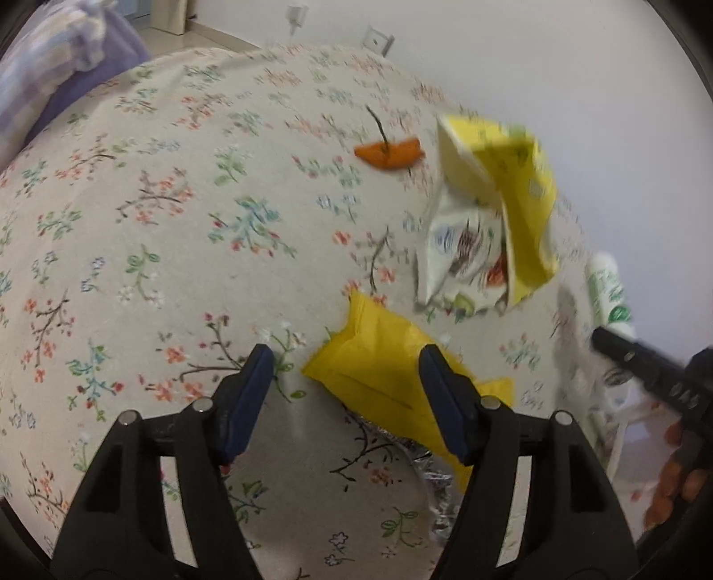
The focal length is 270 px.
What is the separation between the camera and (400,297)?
15.9 cm

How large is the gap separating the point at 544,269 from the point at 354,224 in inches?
4.99

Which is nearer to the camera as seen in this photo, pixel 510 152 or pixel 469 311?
pixel 510 152

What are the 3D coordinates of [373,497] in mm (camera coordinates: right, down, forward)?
(14, 109, 105)

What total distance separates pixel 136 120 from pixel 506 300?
0.333 metres

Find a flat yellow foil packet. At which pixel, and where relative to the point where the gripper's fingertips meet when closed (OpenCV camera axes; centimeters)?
(379, 357), offset (1.6, 0.1, -0.8)

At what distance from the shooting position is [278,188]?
0.552 feet

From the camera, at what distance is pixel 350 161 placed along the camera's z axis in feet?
0.666

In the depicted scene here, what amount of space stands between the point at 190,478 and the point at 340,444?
8.4 cm

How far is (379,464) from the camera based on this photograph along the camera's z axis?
0.114 meters

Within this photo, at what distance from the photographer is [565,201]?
35.1 cm

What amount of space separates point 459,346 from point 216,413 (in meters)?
0.140

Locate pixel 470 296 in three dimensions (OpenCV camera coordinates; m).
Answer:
(0.081, 0.010, 0.163)

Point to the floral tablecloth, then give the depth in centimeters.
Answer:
[156, 201], 13.8 centimeters

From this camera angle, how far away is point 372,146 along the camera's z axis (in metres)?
0.207

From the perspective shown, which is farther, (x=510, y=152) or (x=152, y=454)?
(x=510, y=152)

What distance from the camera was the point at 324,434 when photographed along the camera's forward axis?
0.377 feet

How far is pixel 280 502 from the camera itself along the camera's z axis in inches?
3.67

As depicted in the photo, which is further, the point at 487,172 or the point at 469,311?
the point at 469,311
